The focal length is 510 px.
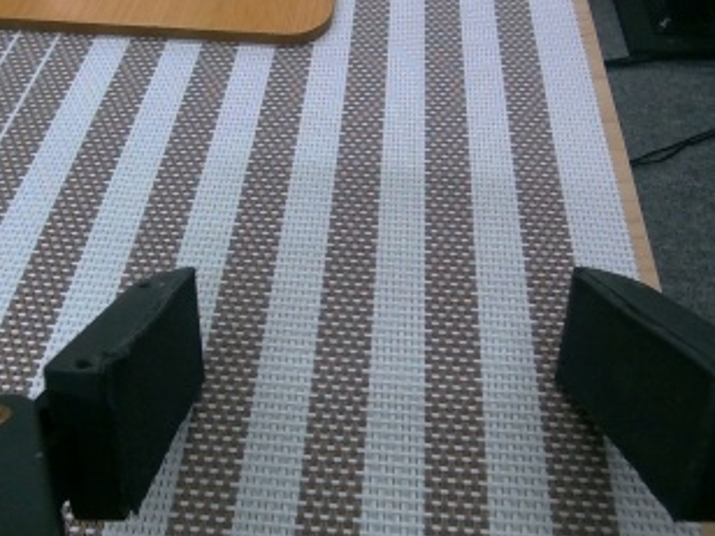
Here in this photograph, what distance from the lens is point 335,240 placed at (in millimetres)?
119

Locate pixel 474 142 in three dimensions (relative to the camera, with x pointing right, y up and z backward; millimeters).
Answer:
(31, 33, -135)

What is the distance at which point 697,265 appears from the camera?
901 mm

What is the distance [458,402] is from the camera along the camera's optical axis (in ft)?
0.33

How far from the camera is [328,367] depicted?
0.338 ft

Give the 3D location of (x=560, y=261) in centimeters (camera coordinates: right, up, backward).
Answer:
(4.7, 0.2, -11.8)

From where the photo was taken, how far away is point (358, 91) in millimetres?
144

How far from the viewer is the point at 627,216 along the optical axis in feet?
0.41

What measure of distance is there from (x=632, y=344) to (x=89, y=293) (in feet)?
0.35

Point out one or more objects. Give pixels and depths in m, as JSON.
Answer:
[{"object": "mat", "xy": [384, 339], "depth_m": 0.107}]

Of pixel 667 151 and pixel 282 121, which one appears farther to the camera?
pixel 667 151

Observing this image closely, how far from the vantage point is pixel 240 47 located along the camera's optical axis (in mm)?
152

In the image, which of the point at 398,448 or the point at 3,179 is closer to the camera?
the point at 398,448

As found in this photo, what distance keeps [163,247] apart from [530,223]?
87mm

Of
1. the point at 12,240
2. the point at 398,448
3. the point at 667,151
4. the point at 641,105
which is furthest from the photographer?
the point at 641,105

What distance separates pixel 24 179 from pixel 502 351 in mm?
123

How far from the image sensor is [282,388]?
0.10 meters

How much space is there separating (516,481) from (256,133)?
4.05 inches
